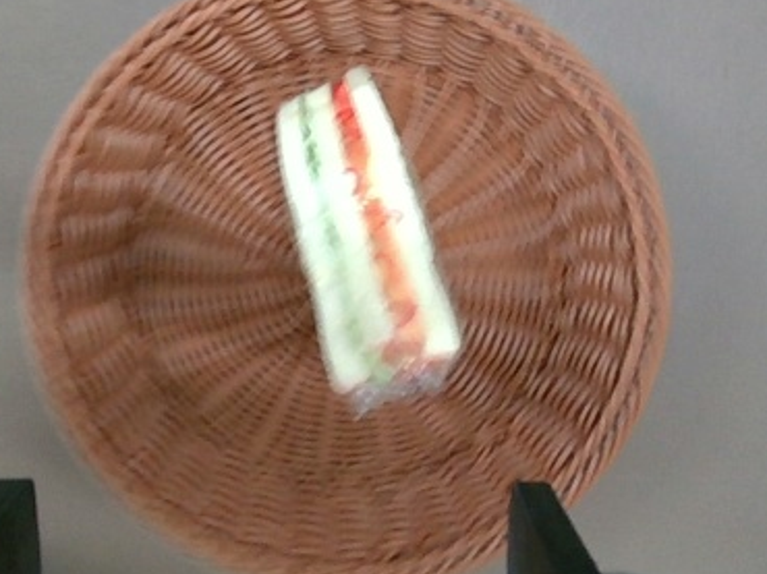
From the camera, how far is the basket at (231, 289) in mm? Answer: 406
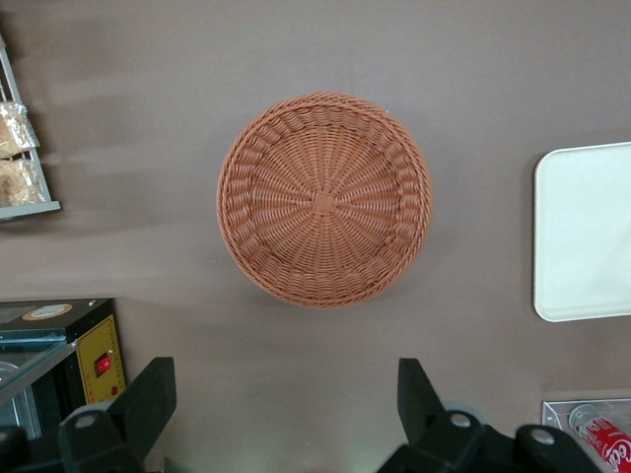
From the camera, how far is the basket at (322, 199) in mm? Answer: 560
